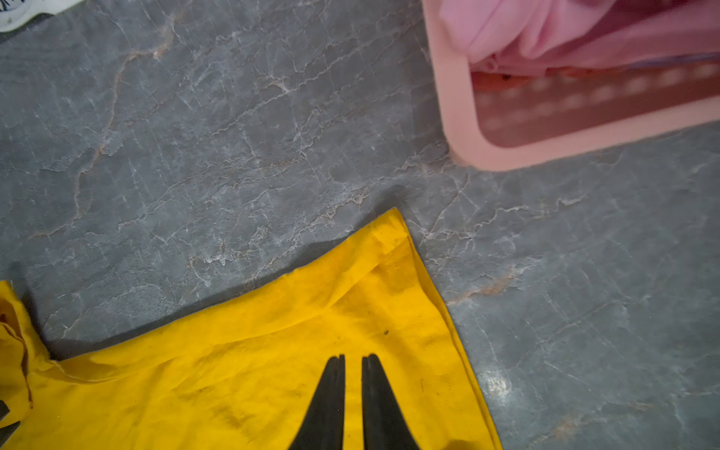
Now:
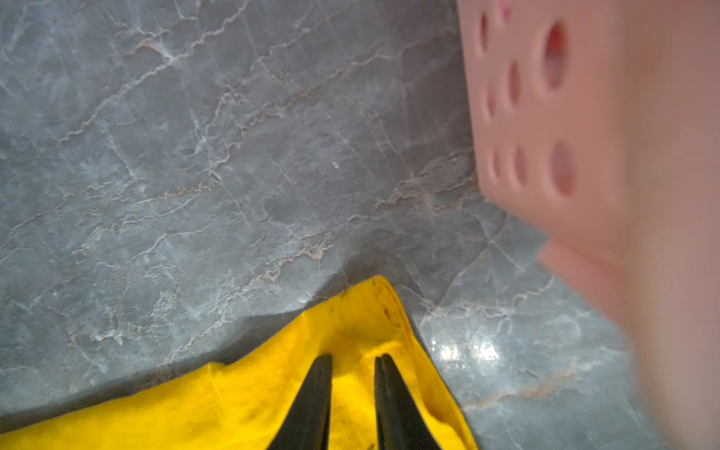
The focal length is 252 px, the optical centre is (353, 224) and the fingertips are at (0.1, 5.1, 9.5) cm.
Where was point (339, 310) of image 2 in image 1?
[370, 234]
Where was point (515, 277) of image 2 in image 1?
[475, 213]
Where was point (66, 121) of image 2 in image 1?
[219, 123]
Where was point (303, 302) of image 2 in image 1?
[348, 231]
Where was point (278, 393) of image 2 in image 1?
[329, 289]
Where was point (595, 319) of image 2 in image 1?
[523, 238]
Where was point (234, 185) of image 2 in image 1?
[313, 160]
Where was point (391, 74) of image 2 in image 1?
[405, 101]
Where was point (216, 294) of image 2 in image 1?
[294, 227]
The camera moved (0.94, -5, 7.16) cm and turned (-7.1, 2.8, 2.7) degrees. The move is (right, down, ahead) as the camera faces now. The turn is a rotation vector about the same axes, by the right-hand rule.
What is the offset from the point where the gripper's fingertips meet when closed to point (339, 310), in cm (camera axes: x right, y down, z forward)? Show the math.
Same point in image 1: (370, 234)
Lens distortion: small
Corrected for the turn = (370, 234) rotated by (7.1, -2.8, -2.7) degrees = (357, 202)
Parallax in y = 202 − 310 = -108 px
Pixels from centre = 202 − 224 = -22 px
Depth = (focal length × move down − pixels from centre × move ahead) ÷ parallax = (252 × (-5) − (-22) × 7.16) ÷ (-108) = (-1260 − (-157.52)) ÷ (-108) = -1102.48 ÷ (-108) = 10.2 cm
Right of the camera ≈ -0.5 cm
Down from the camera ≈ 3.3 cm
From the fingertips = (right, down, depth) − fingertips = (-0.5, 3.3, 10.2) − (0.1, 5.1, 9.5) = (-0.6, -1.8, 0.7) cm
Between the fingers? maybe
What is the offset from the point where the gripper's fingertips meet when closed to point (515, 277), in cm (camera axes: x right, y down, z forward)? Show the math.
Same point in image 1: (475, 213)
Lens distortion: small
Corrected for the turn = (475, 213) rotated by (7.1, -2.8, -2.7) degrees = (460, 177)
Parallax in y = 177 − 277 = -100 px
Pixels from centre = 177 − 224 = -47 px
Depth = (focal length × move down − pixels from centre × move ahead) ÷ parallax = (252 × (-5) − (-47) × 7.16) ÷ (-100) = (-1260 − (-336.52)) ÷ (-100) = -923.48 ÷ (-100) = 9.2 cm
Right of the camera ≈ 6.0 cm
Down from the camera ≈ 1.8 cm
From the fingertips = (right, down, depth) − fingertips = (6.0, 1.8, 9.2) − (0.1, 5.1, 9.5) = (5.9, -3.3, -0.3) cm
Between the fingers? no
